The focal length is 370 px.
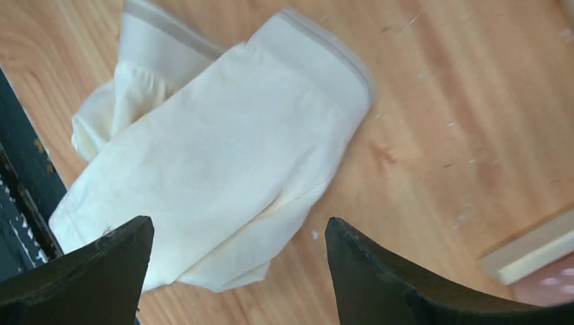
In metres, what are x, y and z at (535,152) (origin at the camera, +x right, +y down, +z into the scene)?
(0.170, -0.006, 0.271)

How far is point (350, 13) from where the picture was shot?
25.7cm

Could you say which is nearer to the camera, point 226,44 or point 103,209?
point 103,209

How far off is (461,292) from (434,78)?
0.696ft

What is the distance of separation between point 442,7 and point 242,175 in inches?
7.05

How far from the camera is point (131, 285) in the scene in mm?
118

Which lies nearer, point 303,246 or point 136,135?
point 136,135

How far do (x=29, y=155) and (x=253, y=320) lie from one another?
0.635 ft

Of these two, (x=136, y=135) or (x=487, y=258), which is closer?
(x=136, y=135)

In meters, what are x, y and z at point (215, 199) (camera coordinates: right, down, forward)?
(-0.040, 0.021, 0.205)

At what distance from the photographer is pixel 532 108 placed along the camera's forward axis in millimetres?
270

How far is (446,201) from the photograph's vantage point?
265 mm

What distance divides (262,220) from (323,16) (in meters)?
0.144

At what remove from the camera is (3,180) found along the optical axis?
9.31 inches

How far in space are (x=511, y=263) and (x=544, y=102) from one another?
11.3 cm

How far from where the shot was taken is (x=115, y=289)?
0.342 feet

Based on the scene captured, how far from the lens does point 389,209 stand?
0.261 metres

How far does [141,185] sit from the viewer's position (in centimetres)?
20.5

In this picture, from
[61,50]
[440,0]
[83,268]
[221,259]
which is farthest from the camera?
[440,0]

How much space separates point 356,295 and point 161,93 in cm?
16.9

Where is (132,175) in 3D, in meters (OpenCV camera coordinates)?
(-0.089, 0.007, 0.206)

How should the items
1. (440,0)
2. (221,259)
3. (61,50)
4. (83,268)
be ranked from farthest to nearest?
(440,0)
(61,50)
(221,259)
(83,268)

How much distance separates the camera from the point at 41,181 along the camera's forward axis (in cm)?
24.2
